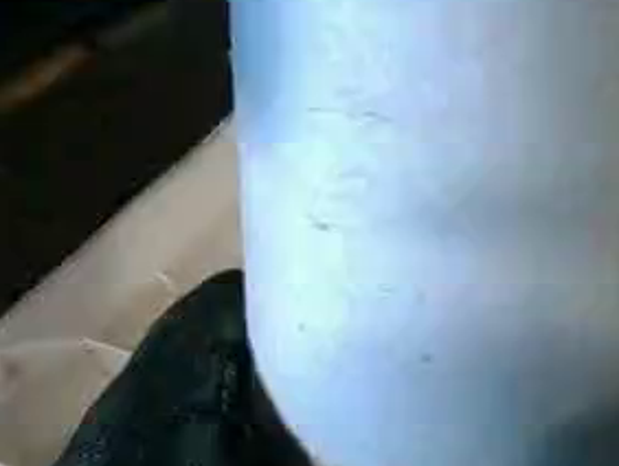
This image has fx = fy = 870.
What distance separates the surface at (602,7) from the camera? 6.3 cm
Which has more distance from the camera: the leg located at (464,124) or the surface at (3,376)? The surface at (3,376)
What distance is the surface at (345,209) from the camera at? 7.1 cm
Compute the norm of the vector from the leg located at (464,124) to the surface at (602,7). 1.4 cm
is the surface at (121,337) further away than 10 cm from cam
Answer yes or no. Yes
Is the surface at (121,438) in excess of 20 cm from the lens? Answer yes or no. No
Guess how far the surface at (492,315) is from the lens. 7.0 cm
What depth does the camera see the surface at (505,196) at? 6.7 cm
